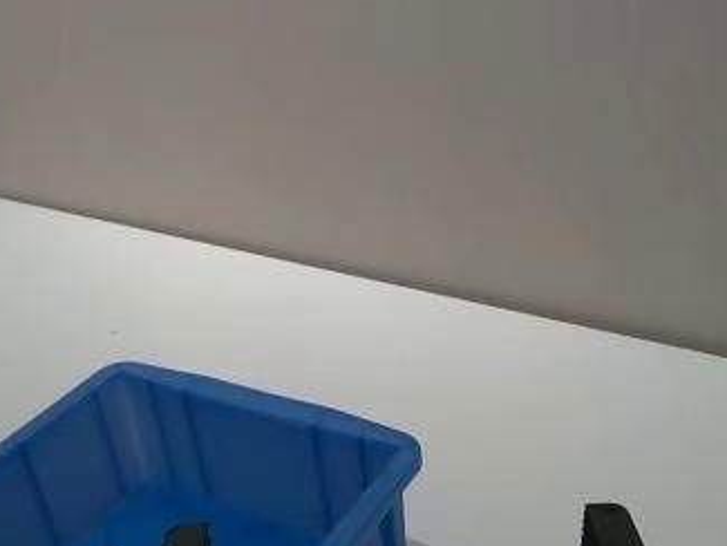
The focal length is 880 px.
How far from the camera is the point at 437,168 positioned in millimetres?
585

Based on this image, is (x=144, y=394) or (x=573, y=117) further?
(x=573, y=117)

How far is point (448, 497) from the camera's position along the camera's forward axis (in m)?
0.441

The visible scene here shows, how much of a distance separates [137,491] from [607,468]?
244 millimetres

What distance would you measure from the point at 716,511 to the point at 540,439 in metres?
0.098

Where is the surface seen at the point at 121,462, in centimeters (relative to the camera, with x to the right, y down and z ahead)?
(-12.4, 9.8, 45.1)

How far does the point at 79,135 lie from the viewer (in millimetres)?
770

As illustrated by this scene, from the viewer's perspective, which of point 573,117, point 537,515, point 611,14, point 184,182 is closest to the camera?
point 537,515

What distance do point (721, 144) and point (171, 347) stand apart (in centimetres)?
36.6

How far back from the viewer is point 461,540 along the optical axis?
0.414 metres

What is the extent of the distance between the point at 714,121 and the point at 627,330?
5.74 inches

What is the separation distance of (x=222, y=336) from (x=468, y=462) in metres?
0.213

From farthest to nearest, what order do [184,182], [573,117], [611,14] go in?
[184,182] → [573,117] → [611,14]

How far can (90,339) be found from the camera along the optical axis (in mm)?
617

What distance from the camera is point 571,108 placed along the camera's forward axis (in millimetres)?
520

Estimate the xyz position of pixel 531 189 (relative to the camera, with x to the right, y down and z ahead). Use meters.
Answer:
(0.105, -0.052, 0.556)

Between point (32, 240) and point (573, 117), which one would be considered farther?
point (32, 240)

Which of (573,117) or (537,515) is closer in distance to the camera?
(537,515)

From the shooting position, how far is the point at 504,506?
1.414ft

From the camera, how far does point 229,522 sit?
1.416ft

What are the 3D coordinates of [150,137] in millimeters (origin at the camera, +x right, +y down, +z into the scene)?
(-172, -109, 721)

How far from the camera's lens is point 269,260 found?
27.23 inches

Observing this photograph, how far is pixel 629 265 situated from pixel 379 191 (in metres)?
0.179
